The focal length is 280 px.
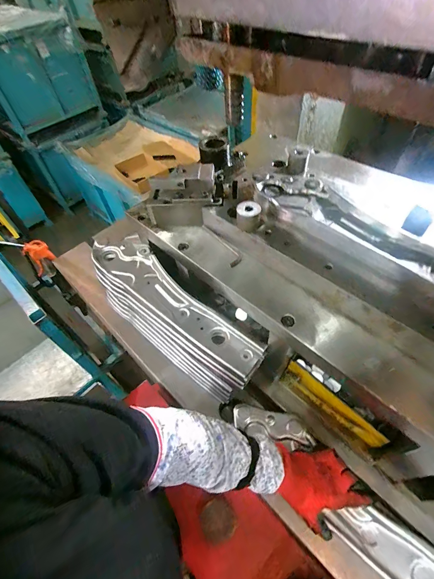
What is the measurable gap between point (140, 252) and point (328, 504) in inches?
22.66

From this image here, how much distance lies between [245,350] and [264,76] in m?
0.401

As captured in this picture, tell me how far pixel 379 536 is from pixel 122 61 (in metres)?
0.827

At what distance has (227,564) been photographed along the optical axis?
1.577 ft

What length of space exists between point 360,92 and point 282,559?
66.3 cm

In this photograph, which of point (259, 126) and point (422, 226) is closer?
point (422, 226)

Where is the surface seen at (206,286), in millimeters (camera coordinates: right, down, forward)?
(-25, -7, 672)

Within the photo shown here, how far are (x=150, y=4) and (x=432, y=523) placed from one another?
84.2cm

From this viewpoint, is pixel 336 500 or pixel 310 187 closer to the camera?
pixel 336 500

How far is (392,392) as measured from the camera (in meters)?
0.389

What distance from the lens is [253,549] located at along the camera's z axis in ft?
1.605

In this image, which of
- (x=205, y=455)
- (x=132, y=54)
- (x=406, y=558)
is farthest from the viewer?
(x=406, y=558)

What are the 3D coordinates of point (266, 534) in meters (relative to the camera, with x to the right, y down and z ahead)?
(0.088, 0.435, 0.500)

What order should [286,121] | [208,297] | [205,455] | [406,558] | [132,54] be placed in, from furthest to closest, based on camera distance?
[286,121] → [208,297] → [406,558] → [132,54] → [205,455]

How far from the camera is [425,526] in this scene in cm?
46.7

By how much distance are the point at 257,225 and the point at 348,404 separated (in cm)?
36.8

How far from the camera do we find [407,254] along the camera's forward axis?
0.417 meters

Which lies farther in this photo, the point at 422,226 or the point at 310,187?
the point at 310,187

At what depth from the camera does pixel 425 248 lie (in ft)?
1.397

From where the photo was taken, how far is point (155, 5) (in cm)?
33.6

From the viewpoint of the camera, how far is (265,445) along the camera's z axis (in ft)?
1.372

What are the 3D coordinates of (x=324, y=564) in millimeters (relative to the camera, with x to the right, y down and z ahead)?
(172, 439, 451)

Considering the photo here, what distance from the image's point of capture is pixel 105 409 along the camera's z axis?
29.2 cm
